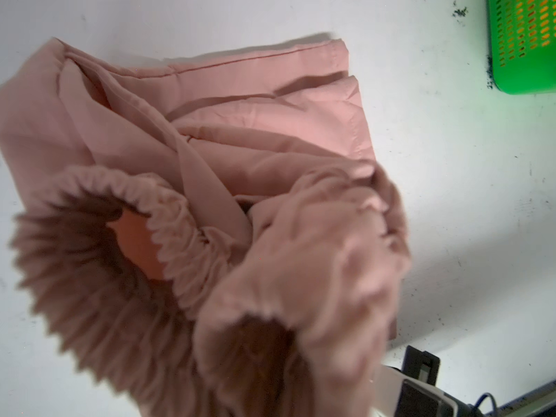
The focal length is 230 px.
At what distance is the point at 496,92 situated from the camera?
1.216 feet

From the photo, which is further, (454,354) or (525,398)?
(525,398)

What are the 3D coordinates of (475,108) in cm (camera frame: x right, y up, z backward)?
(28.6, 13.7, -36.0)

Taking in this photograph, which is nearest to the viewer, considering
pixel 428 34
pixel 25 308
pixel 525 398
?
pixel 25 308

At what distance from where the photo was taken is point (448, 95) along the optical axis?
0.34 meters

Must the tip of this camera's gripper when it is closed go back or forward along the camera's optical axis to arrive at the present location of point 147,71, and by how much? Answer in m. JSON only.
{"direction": "forward", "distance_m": 0.134}

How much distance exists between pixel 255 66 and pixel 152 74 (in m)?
0.11

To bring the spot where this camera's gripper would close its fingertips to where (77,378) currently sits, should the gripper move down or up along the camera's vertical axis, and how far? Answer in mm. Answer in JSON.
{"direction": "down", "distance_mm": 112}

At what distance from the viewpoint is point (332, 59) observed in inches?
11.25

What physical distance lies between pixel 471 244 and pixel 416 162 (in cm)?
14.9

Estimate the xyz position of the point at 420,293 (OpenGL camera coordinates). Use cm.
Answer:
(19.8, -11.1, -34.5)

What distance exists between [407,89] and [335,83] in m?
0.11

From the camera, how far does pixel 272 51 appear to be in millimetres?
266

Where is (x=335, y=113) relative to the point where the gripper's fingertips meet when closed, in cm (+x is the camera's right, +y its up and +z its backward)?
(7.7, 15.8, -19.5)

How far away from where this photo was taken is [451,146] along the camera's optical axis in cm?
35.1

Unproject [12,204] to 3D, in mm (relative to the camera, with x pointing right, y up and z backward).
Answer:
(-251, 4, -204)

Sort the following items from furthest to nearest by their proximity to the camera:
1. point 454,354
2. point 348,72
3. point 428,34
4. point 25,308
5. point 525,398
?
point 525,398 → point 454,354 → point 428,34 → point 348,72 → point 25,308

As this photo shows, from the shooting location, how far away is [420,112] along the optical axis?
333 mm

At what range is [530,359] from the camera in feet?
1.36

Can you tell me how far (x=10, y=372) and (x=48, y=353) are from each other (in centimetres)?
3.3

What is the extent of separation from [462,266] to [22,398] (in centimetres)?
54.4

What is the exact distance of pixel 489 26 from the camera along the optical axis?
0.36 metres

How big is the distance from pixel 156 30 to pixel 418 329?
477 millimetres

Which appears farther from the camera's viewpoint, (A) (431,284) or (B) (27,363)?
(A) (431,284)

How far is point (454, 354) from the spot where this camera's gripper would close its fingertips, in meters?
0.41

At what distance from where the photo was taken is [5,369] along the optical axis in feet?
0.68

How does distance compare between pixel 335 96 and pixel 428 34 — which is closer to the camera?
pixel 335 96
